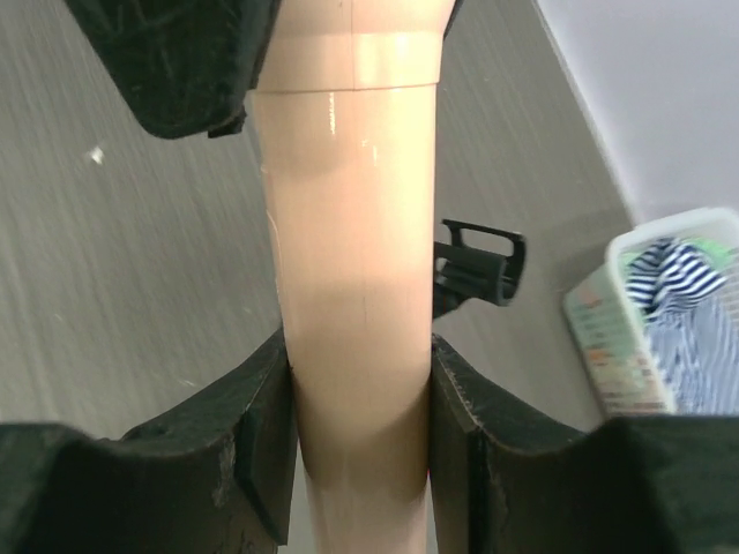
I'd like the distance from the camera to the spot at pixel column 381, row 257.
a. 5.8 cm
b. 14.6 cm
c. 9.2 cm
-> c.
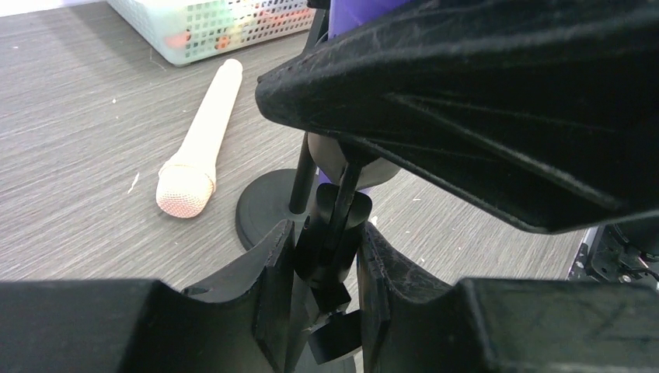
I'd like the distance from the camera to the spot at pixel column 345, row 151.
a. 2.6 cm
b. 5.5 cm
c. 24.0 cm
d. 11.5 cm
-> d.
